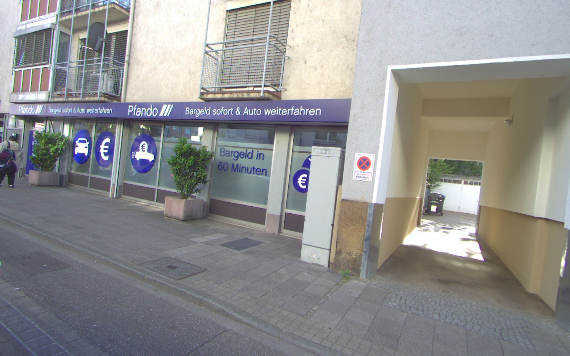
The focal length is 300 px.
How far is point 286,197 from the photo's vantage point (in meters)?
6.91

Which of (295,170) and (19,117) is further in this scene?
(19,117)

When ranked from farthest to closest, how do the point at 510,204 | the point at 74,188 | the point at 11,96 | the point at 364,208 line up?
the point at 11,96 > the point at 74,188 > the point at 510,204 > the point at 364,208

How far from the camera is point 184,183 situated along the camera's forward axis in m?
7.32

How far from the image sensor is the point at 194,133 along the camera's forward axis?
1161 cm

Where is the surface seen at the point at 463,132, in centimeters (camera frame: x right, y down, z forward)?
(765, -187, 1301)

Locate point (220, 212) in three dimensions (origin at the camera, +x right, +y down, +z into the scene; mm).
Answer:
(-1652, 863, 7754)

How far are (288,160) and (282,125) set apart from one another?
79 cm

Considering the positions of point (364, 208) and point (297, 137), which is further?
point (297, 137)

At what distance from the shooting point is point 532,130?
5.78 meters

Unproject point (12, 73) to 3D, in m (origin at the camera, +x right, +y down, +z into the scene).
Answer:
(-12.08, -4.48, 13.49)

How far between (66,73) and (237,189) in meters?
7.30

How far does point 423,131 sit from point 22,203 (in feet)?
38.3

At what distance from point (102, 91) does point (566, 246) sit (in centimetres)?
1141

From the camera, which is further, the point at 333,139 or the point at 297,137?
the point at 333,139

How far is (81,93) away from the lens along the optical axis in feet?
37.5

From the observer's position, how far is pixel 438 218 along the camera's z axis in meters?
18.6

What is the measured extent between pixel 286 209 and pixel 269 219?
484 millimetres

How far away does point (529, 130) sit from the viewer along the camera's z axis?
598 cm

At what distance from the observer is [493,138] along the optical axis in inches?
437

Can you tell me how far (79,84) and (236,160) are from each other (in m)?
7.98

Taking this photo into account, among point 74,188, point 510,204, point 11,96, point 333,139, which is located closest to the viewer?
point 510,204

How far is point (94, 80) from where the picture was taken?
976 cm
